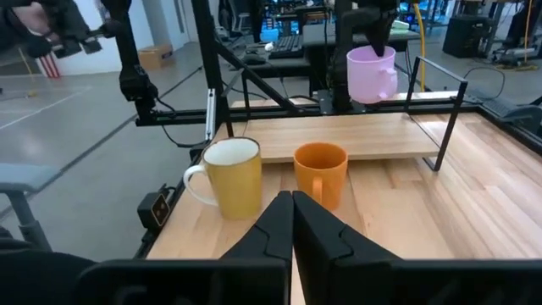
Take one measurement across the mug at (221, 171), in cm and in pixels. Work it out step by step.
Actual size ≈ 13.1 cm
Edges: (221, 141), (223, 216)
Size in the image = √((223 - 221)² + (216 - 141)²) = 75 px
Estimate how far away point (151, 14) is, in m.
5.19
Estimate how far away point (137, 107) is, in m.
0.84
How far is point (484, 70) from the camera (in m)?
3.57
